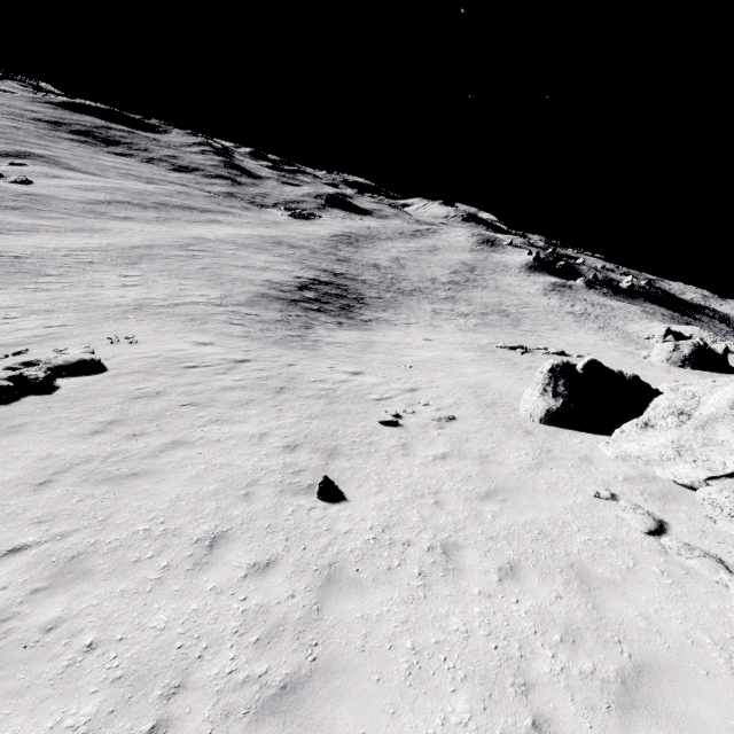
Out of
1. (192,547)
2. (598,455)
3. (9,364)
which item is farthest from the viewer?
(9,364)

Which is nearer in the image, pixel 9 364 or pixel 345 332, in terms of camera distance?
pixel 9 364

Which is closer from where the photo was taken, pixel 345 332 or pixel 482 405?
pixel 482 405

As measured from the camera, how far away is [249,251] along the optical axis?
1983 inches

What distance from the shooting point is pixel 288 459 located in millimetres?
9562

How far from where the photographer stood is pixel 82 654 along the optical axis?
15.1ft

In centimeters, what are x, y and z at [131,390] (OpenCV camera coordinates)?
(-802, 80, 1249)

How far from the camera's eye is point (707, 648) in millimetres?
5055

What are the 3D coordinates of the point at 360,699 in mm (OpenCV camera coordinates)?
(-75, 3923, 4336)

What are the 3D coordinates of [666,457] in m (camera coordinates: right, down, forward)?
(8.24, 2.47, 10.09)

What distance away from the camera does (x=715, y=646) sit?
5086mm

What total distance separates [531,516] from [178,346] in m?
16.4

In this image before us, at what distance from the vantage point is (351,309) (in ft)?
128

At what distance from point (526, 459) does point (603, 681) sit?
6.22 metres

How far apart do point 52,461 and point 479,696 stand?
31.5 ft

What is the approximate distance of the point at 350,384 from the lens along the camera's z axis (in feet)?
54.2

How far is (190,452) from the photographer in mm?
9320

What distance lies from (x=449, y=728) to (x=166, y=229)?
71.4 meters

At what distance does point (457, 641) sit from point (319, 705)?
1982 millimetres

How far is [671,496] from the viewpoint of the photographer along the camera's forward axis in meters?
8.70

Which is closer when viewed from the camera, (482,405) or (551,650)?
(551,650)

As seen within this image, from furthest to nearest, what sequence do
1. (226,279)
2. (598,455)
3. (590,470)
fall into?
1. (226,279)
2. (598,455)
3. (590,470)

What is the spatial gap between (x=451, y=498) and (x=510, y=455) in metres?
3.21
